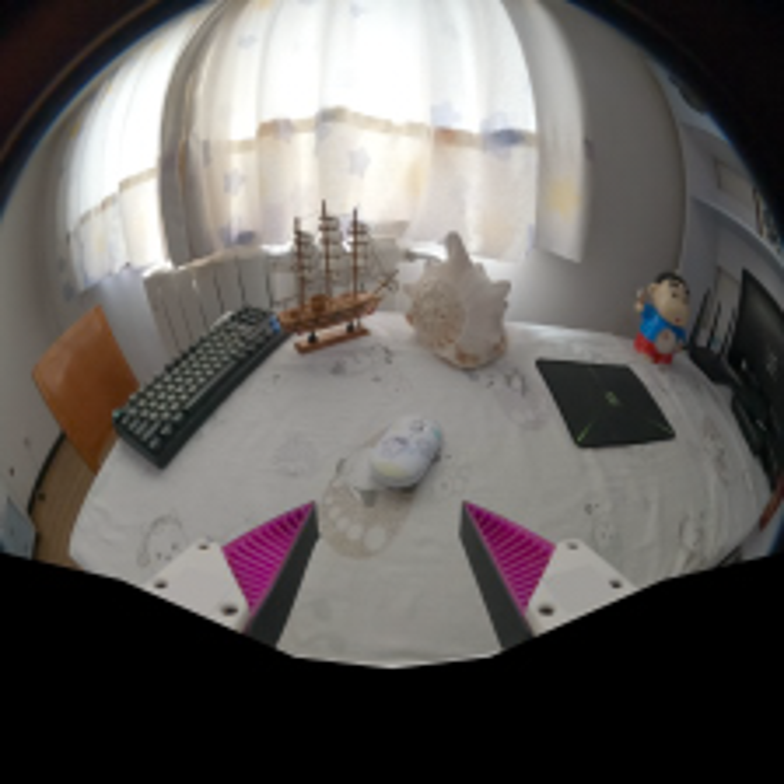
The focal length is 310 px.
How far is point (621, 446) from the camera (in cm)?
33.9
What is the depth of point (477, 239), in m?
0.635
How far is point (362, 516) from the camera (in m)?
0.275
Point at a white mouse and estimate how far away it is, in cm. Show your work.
Position in the image: (407, 449)
Edges: (382, 436), (429, 467)
Apparent size = sqrt((429 - 382)**2 + (467 - 436)**2) = 56 px
True size ~ 5.9 cm
Distance = focal length * true size / apparent size = 310 * 5.9 / 56 = 32.7 cm
